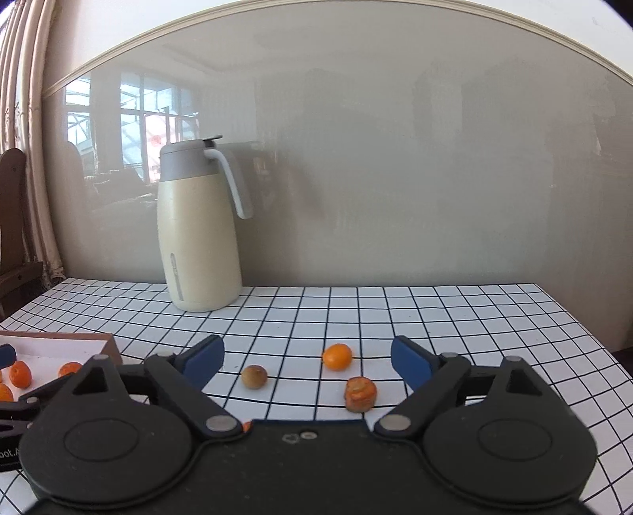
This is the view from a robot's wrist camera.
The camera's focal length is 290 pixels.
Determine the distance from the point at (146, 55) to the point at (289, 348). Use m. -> roughly 0.645 meters
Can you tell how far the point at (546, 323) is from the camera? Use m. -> roughly 0.353 meters
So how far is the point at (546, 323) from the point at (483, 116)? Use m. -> roughly 0.370 meters
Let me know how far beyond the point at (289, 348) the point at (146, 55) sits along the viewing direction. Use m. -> roughly 0.063 meters
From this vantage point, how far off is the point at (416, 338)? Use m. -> roughly 0.371 meters
